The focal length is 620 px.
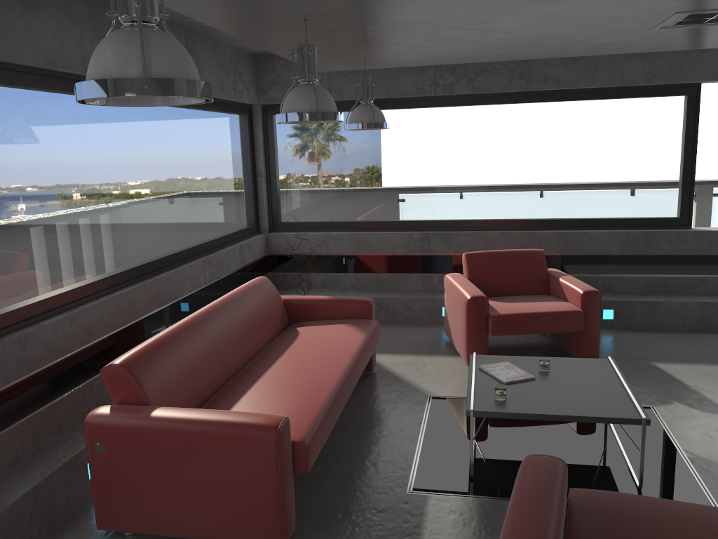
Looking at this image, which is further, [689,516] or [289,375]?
[289,375]

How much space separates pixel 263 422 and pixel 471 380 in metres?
1.60

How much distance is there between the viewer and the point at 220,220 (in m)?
6.48

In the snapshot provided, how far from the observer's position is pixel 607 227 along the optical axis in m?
6.75

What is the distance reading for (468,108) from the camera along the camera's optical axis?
6.86 m

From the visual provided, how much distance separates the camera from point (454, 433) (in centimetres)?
423

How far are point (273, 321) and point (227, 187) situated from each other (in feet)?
7.26

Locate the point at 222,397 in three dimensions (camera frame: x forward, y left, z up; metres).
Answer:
(3.72, 0.82, -0.77)

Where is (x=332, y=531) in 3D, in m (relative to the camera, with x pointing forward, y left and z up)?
(3.19, 0.13, -1.34)

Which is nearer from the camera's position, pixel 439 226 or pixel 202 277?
pixel 202 277

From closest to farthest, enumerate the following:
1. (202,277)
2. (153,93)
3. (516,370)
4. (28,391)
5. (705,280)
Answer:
1. (153,93)
2. (28,391)
3. (516,370)
4. (202,277)
5. (705,280)

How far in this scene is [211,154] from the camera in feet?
20.5

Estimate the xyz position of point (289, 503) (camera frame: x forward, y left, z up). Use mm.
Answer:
(3026, 336, -1138)

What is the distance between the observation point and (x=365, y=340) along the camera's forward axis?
15.3 ft

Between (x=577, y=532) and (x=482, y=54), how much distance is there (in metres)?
3.90

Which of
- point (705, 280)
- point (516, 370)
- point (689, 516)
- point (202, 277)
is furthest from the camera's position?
point (705, 280)

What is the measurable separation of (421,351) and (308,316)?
1.24 meters

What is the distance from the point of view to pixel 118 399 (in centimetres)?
324

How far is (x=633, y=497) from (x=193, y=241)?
4.48 metres

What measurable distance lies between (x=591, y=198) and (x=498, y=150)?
44.5 inches

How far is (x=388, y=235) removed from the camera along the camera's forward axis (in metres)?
7.12

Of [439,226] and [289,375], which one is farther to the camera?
[439,226]

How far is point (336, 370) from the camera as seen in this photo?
4.02 m
